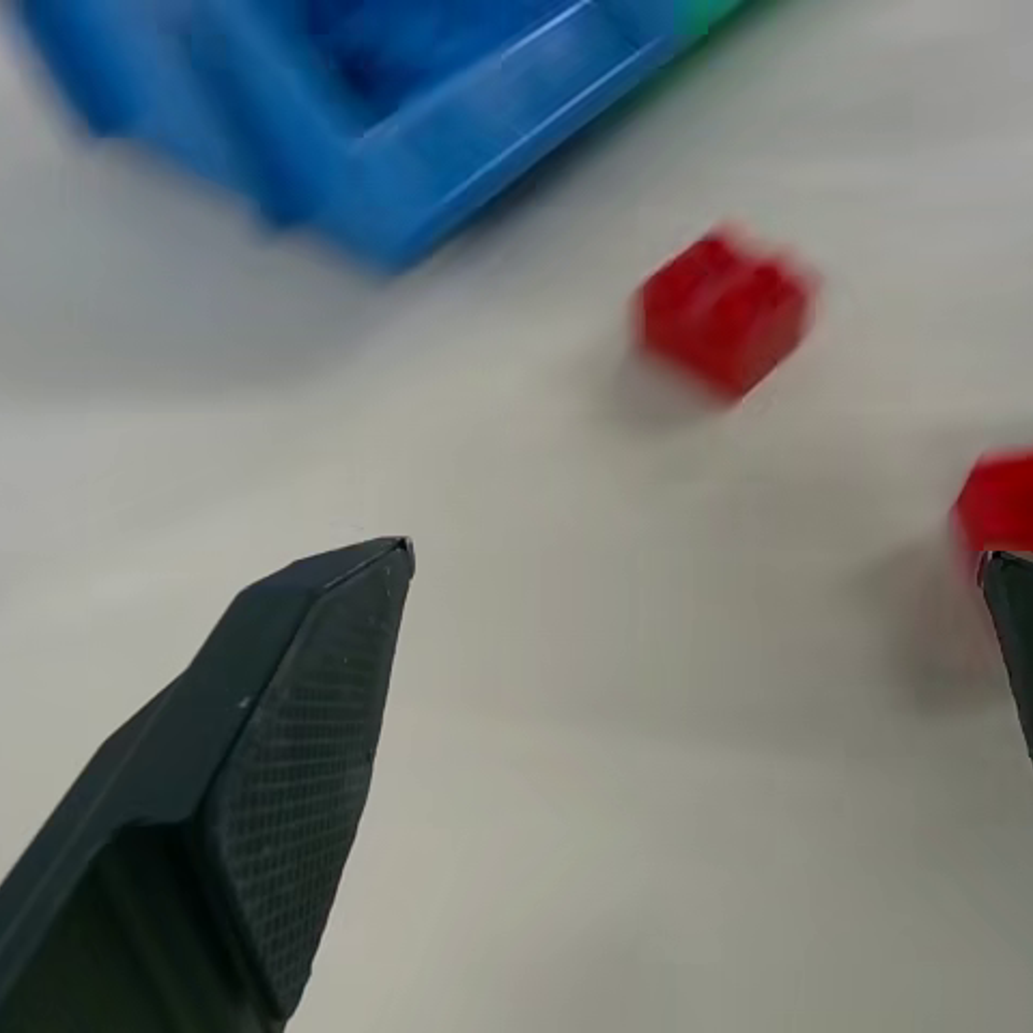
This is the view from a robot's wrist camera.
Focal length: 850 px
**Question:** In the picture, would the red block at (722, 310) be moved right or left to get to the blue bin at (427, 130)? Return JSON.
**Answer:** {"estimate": "left"}

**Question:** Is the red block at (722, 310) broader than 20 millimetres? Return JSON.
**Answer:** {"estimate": true}

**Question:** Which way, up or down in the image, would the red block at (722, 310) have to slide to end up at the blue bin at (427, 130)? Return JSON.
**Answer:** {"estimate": "up"}

